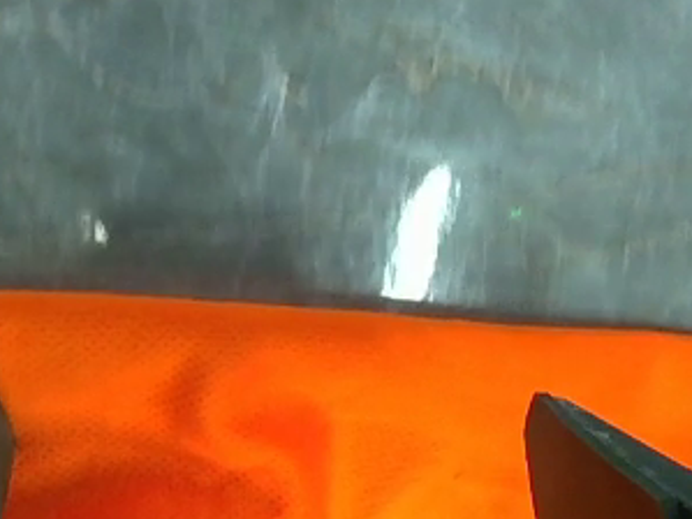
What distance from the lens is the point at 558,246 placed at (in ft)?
0.65

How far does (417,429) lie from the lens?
6.98 inches

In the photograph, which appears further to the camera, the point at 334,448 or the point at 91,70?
the point at 334,448

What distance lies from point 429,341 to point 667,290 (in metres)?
0.07

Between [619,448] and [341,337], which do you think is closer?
[619,448]

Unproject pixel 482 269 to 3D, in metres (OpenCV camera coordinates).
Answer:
(0.028, 0.002, 0.189)

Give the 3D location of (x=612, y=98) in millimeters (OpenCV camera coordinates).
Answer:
(55, -33, 194)

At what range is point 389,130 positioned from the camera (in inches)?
6.72

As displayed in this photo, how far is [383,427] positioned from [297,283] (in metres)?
0.03

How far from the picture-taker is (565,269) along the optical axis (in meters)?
0.20

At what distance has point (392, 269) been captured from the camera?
0.586 feet

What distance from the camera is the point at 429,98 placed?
0.17m

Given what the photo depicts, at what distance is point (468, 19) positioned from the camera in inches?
6.81

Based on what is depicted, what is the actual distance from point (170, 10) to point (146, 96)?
0.046 ft

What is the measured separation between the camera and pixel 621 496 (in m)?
0.11

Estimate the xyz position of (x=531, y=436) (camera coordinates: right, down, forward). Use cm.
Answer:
(3.0, 2.9, 14.9)

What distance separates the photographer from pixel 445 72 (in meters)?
0.17

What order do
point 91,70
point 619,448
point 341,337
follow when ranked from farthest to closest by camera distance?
point 341,337, point 91,70, point 619,448

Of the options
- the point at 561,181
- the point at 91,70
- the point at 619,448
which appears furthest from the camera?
the point at 561,181

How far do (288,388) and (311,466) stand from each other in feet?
0.06

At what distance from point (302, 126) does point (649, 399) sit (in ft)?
0.35

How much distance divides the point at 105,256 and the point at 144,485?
0.04 metres

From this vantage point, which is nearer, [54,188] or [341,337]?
[54,188]
